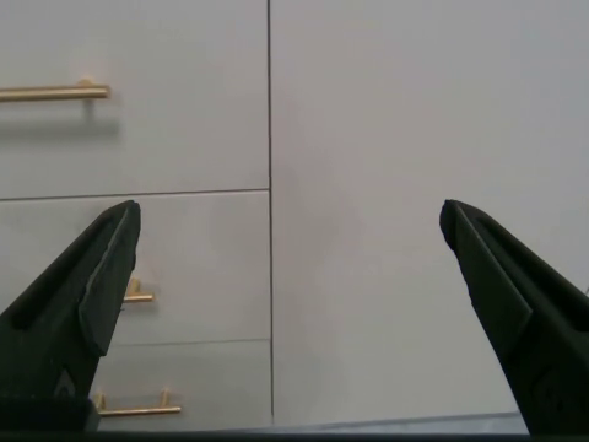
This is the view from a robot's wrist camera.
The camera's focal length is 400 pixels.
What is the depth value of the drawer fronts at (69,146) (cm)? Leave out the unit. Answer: 33.2
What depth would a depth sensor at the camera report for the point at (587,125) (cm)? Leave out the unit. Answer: 39.2
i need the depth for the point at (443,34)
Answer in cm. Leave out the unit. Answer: 32.4
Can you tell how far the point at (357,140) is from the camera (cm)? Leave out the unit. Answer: 36.8
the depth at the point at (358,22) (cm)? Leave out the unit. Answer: 31.0
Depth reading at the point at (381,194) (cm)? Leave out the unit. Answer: 40.6
